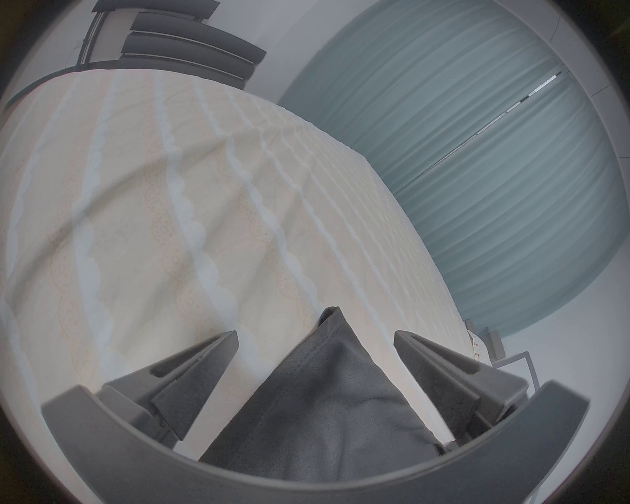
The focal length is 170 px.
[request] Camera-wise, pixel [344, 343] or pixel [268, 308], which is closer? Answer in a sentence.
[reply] Pixel [268, 308] is in front.
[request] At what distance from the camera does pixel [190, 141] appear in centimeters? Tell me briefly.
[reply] Estimated at 14.1 centimetres.
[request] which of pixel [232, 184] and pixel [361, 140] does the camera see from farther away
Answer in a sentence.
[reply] It's pixel [361, 140].
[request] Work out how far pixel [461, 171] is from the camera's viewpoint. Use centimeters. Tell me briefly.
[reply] Roughly 94.7 centimetres from the viewpoint.
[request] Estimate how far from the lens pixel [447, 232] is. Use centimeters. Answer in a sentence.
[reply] The depth is 112.2 centimetres.
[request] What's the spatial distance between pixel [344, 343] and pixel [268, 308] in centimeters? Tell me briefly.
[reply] 7.8 centimetres or so.
